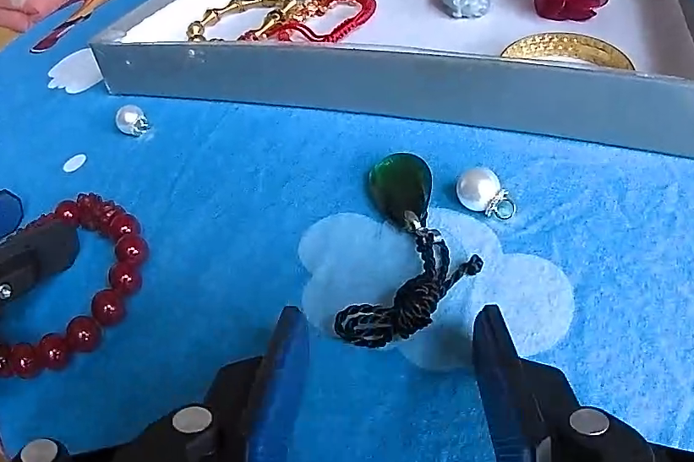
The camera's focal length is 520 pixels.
How wide is the green pendant from the gripper's point of view?
Options: 3.1 cm | 7.0 cm | 4.6 cm | 2.1 cm
Answer:
2.1 cm
